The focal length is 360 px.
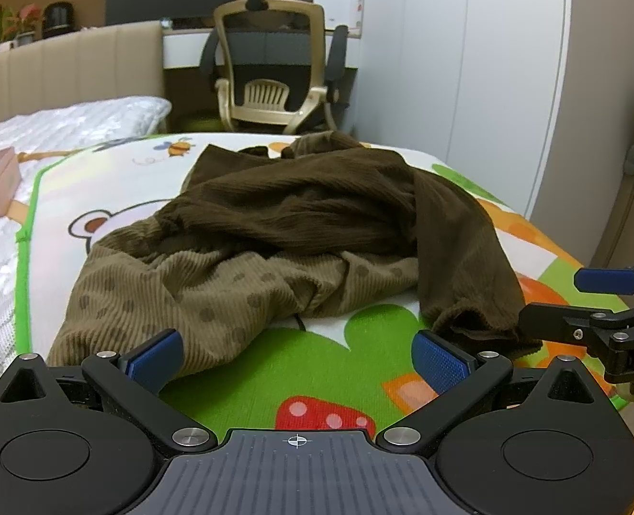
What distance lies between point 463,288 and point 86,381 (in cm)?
22.8

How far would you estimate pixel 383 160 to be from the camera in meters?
0.278

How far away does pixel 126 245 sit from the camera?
10.29 inches

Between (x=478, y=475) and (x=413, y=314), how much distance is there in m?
0.222

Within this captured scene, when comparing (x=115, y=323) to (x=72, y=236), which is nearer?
(x=115, y=323)

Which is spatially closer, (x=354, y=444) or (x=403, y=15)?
(x=354, y=444)

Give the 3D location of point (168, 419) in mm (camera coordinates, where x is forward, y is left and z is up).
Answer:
(64, 30, -34)

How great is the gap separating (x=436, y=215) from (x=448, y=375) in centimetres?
19.5

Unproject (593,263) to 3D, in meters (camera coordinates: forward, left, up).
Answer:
(1.103, -1.101, -0.036)

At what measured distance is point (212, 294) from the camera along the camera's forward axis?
0.681 feet

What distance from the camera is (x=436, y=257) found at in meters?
0.269

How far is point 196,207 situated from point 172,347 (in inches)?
7.21

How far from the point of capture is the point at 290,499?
0.046 m

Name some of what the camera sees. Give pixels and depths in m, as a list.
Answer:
- brown ribbed garment (295,227): 0.260 m
- padded headboard (40,78): 1.040 m
- office chair (275,69): 1.318 m
- lighter dotted panel (209,298): 0.204 m

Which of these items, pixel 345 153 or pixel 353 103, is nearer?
pixel 345 153

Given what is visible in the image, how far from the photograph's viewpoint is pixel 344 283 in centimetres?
25.6

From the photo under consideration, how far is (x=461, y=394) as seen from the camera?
0.247 feet

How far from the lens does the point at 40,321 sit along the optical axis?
0.198 metres
